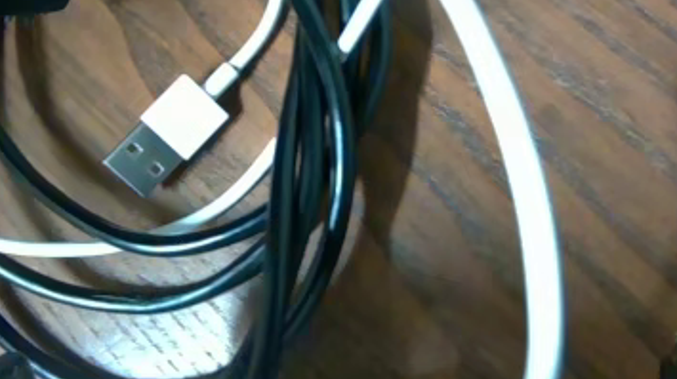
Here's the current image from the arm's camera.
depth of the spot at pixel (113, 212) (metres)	0.142
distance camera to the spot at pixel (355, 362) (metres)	0.125
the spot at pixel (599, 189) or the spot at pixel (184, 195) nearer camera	spot at pixel (599, 189)
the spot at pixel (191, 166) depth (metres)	0.139
